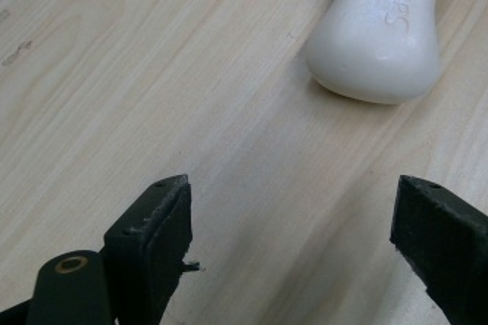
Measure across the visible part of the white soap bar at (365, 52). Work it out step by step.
Real span ≈ 5.0 cm
Endpoints: (306, 52), (438, 52)
Span in the image = 438 - 306 = 132 px
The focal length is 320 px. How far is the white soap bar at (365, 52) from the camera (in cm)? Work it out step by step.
Distance = focal length · real span / span in the image = 320 · 5.0 / 132 = 12.1 cm
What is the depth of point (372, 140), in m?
0.139
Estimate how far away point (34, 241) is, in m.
0.144
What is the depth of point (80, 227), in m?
0.143
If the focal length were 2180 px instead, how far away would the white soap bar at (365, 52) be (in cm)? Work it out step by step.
Distance = focal length · real span / span in the image = 2180 · 5.0 / 132 = 82.6 cm
